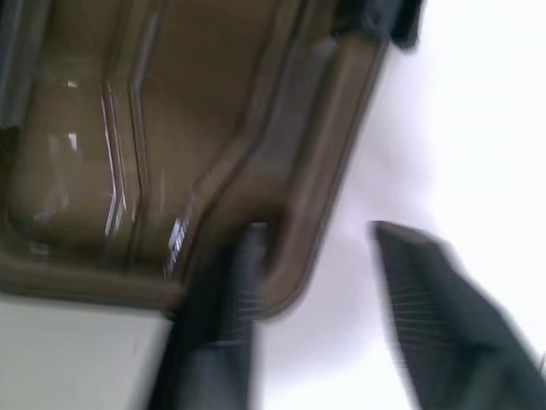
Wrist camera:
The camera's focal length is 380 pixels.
The estimated depth of point column 268, row 49 from the camera is 103mm.
From where the picture was taken, point column 239, row 190 is about 98mm away.
From the look of it, point column 1, row 101 is 76mm from the camera.
The depth of point column 297, row 113 is 104mm.
